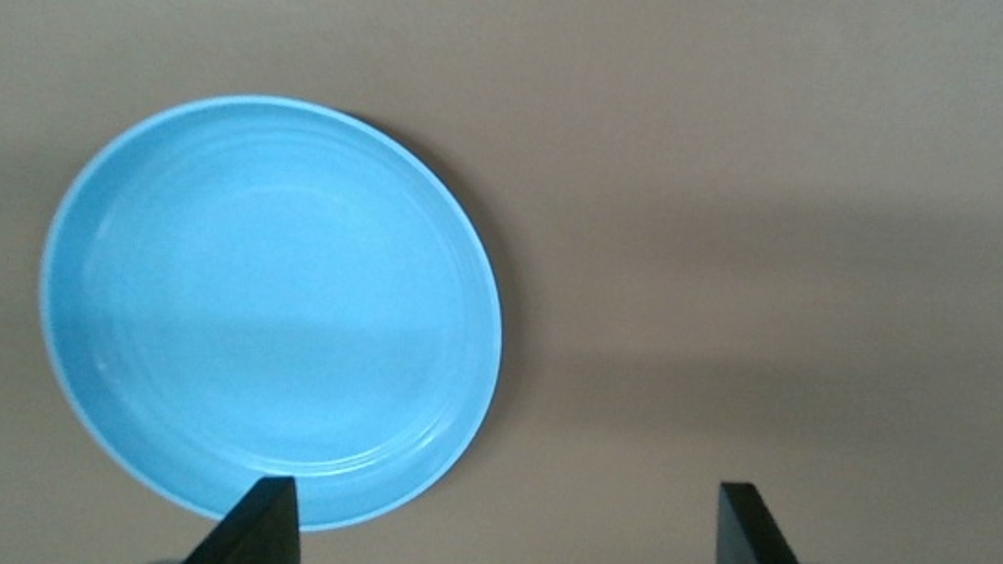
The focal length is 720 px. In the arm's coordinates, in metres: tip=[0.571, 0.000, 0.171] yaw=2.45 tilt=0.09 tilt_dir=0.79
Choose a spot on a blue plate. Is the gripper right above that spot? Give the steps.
Blue plate: at (270, 306)
Going straight down, the gripper lands at: (537, 296)
Gap right in the image ≈ -0.122 m
Gap up in the image ≈ -0.003 m
Image right, in the arm's axes = (cos(yaw), sin(yaw)) = (cos(2.45), sin(2.45)) = (-0.770, 0.638)
Image up, in the arm's axes = (-sin(yaw), cos(yaw)) = (-0.638, -0.770)
Move = gap right * image right + gap up * image up = -0.122 * (-0.770, 0.638) + (-0.003) * (-0.638, -0.770) = (0.096, -0.076) m
New position = tip + move = (0.571, 0.000) + (0.096, -0.076) = (0.667, -0.076) m
Length of the move = sqrt(0.096^2 + (-0.076)^2) = 0.122 m
Lined up (within 0.02 m)? 0.122 >= 0.02, so no
